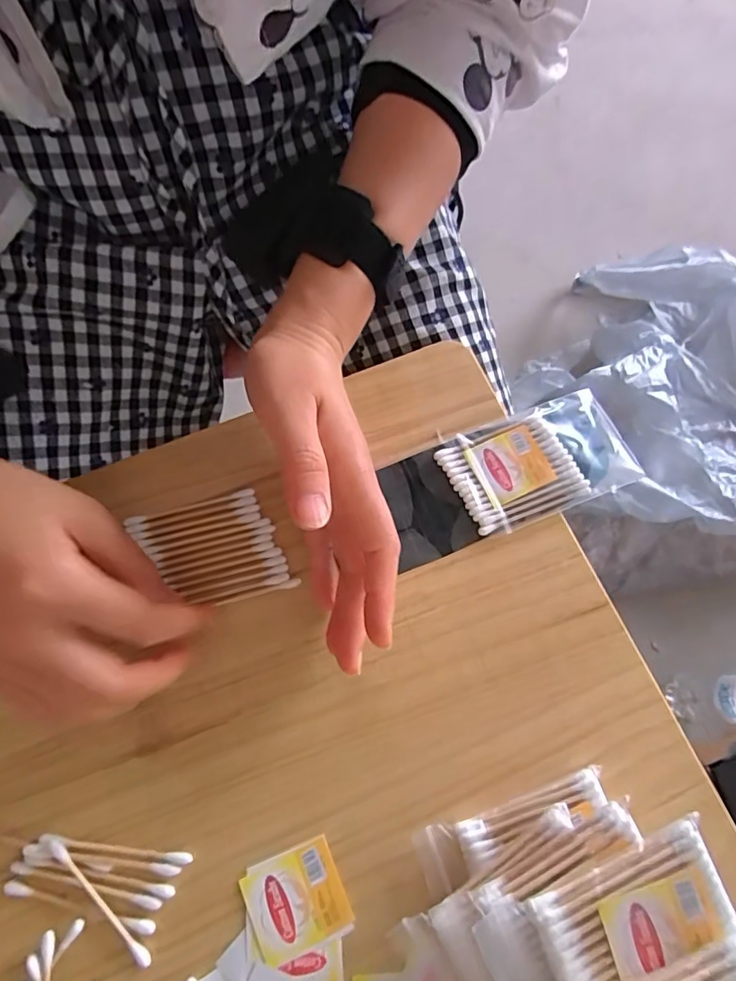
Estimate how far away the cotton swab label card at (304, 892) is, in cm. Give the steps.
Opposite edges: (247, 924), (342, 880)
Physical size ~ 4.8 cm
Apparent size = sqrt((342 - 247)**2 + (924 - 880)**2) = 105 px
Focal length ~ 520 px
Distance = focal length * physical size / apparent size = 520 * 4.8 / 105 = 23.8 cm
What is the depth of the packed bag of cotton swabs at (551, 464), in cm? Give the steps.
Opposite edges: (454, 491), (617, 431)
Physical size ~ 10.2 cm
Apparent size = sqrt((617 - 454)**2 + (491 - 431)**2) = 174 px
Distance = focal length * physical size / apparent size = 520 * 10.2 / 174 = 30.5 cm
